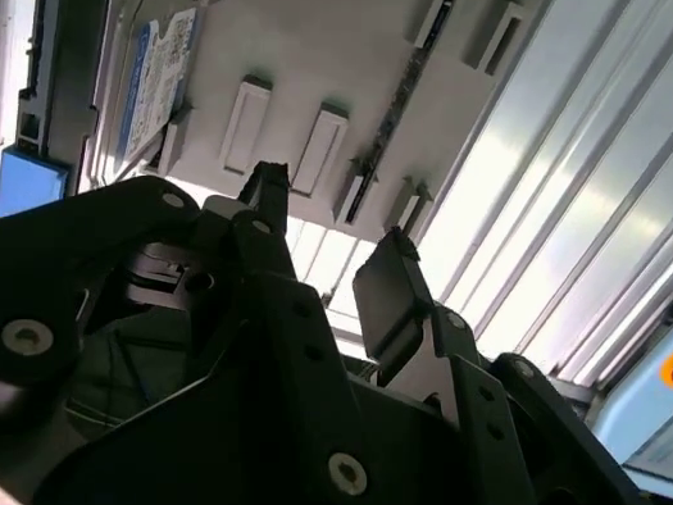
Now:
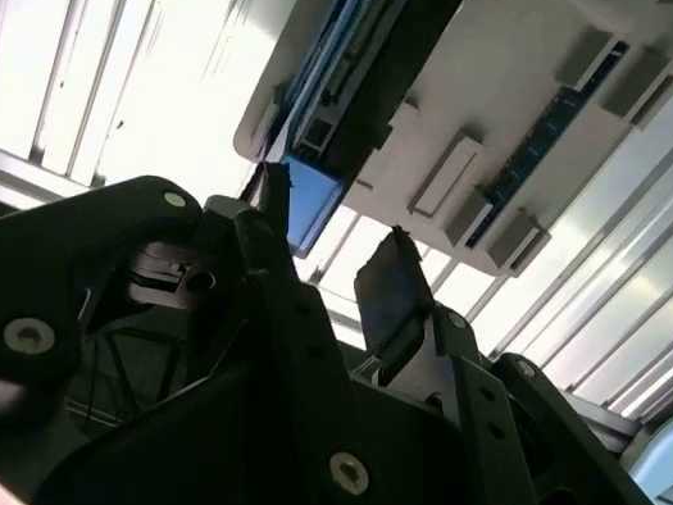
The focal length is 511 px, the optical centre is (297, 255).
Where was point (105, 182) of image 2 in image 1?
[0, 198]
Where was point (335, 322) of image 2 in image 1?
hidden
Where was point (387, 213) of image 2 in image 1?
hidden
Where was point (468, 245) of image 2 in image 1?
[348, 220]
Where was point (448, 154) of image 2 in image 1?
[312, 130]
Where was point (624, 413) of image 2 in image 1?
[577, 380]
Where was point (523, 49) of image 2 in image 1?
[365, 13]
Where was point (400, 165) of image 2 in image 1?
[270, 148]
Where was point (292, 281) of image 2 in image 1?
on the gripper
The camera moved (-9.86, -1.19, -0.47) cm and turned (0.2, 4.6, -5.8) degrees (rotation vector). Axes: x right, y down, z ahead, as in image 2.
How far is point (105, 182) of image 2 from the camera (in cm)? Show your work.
Match in image 1: (0, 198)
Lens distortion: small
With the camera's turn undone = (0, 198) rotated by (-0.2, -4.6, 5.8) degrees = (-50, 164)
Disparity in x = -50 - 105 = -155 px
Pixels from centre = -50 - 297 = -347 px
Depth = (focal length * move right - pixels from centre * move ahead) / disparity = (511 * (-9.86) - (-347) * (-0.47)) / (-155) = (-5038.46 - 163.09) / (-155) = -5201.55 / (-155) = 33.6 cm
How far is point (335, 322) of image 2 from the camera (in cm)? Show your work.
Match in image 1: hidden, so can't triangulate
Depth by eye ≈ 38.3 cm
